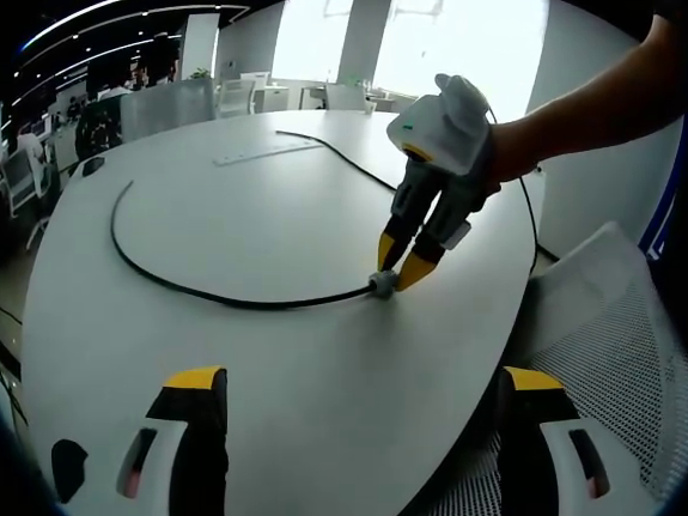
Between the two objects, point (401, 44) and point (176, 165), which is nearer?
point (176, 165)

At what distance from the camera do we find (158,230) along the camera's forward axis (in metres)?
0.287

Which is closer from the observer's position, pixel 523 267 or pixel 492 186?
pixel 492 186

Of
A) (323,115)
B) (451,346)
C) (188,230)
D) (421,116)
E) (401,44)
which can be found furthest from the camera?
(401,44)

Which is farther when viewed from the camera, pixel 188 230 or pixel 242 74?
pixel 242 74

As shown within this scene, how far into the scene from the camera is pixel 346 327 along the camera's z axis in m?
0.225

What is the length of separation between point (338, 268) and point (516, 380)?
223mm

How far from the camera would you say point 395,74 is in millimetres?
2516

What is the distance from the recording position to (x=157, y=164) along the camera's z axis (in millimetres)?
467

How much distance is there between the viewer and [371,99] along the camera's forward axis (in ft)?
8.008

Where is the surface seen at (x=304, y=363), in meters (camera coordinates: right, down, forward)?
(-0.033, 0.085, 0.191)

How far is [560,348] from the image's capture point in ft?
0.615

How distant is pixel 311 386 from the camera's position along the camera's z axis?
0.177m

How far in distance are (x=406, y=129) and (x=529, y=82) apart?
8.775 feet

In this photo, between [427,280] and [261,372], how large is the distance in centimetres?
20.8

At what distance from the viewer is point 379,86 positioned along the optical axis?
107.72 inches

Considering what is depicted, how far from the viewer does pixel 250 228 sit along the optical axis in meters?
0.319

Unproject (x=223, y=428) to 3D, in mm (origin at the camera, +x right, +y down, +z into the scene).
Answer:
(-45, 61, 69)

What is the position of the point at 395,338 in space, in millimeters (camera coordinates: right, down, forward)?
(47, 74, 222)

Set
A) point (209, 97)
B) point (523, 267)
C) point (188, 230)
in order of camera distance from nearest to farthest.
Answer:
point (188, 230), point (523, 267), point (209, 97)

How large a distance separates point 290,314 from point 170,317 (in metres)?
0.120

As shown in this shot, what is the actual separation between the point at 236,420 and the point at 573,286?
0.416 metres

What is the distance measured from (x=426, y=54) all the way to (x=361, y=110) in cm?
166.3
